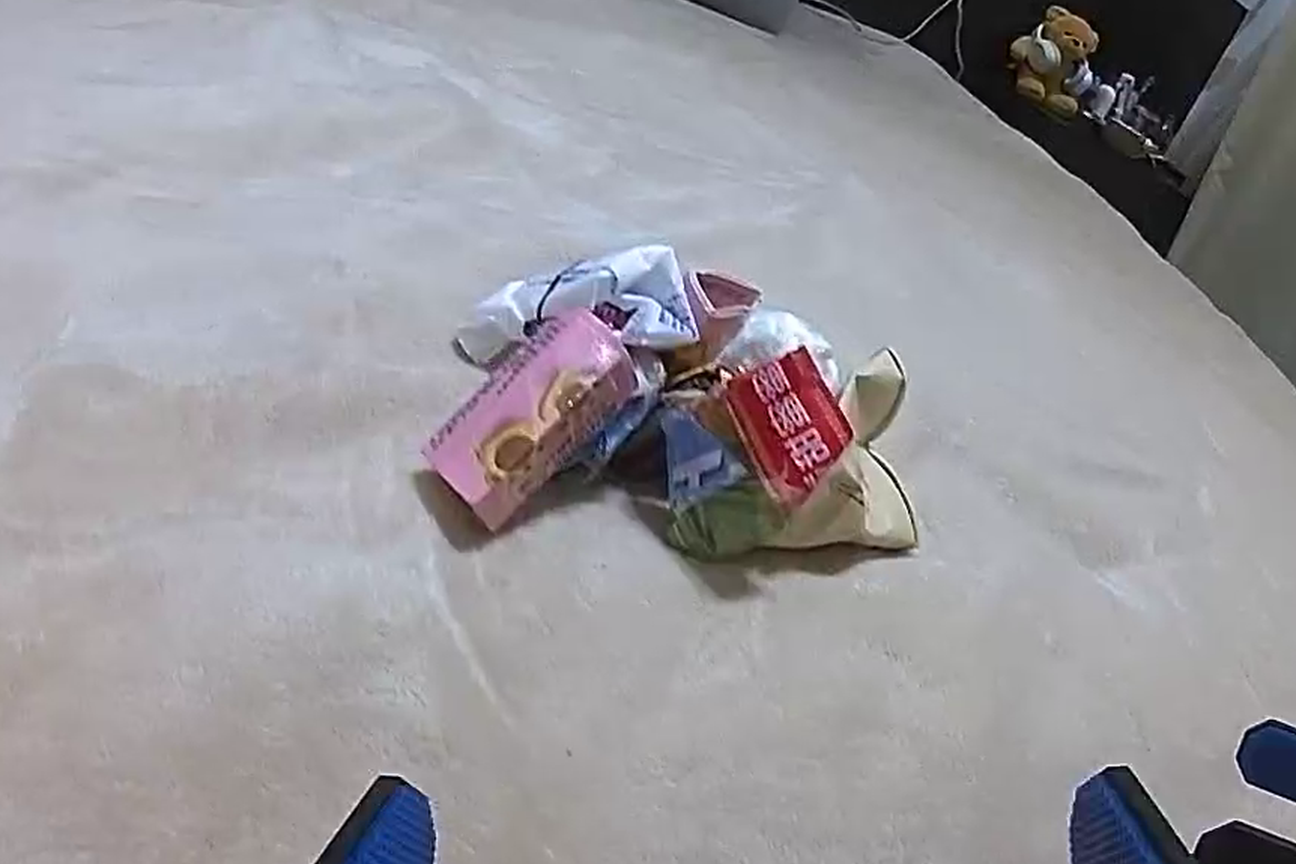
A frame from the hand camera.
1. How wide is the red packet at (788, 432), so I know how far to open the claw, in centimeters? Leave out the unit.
3.1
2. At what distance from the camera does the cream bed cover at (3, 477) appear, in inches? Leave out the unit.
7.0
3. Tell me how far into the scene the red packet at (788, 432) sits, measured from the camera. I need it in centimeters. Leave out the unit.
26.8
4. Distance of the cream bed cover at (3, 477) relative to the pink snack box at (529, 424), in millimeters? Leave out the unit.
149
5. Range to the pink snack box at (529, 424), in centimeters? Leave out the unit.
25.2
